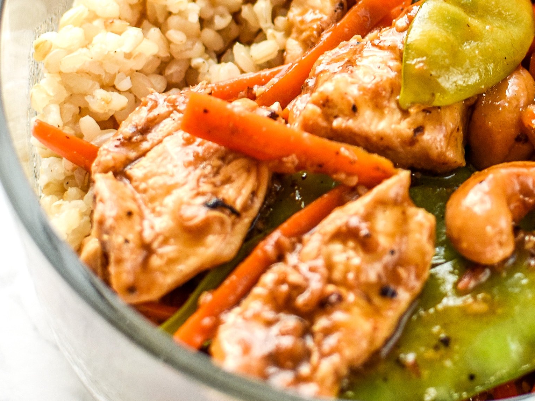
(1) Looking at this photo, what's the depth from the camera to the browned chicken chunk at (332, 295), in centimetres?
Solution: It's about 30 cm away.
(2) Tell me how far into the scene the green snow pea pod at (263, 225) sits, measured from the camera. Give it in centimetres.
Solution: Close to 33 cm.
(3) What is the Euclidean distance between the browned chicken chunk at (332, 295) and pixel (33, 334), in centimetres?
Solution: 10 cm
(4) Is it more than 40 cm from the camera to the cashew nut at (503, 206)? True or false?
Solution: false
